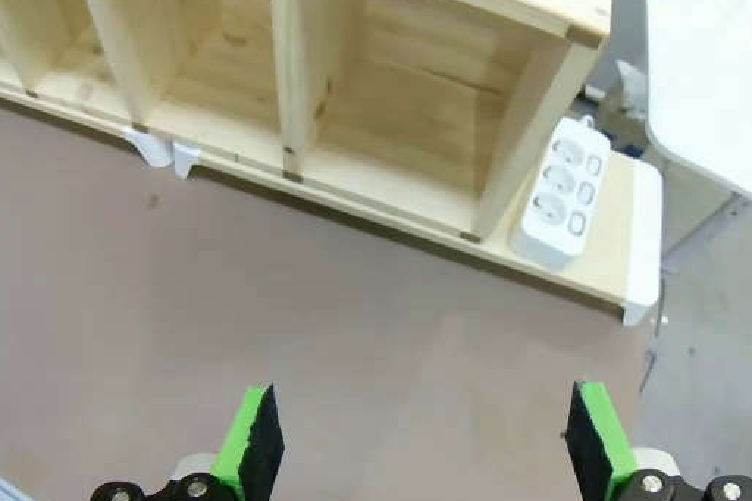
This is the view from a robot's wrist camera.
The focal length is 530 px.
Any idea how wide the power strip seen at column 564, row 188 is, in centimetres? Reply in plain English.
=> The real width of the power strip seen at column 564, row 188 is roughly 6.8 centimetres.
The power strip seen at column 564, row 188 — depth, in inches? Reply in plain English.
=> The camera is separated from the power strip seen at column 564, row 188 by 21.3 inches.
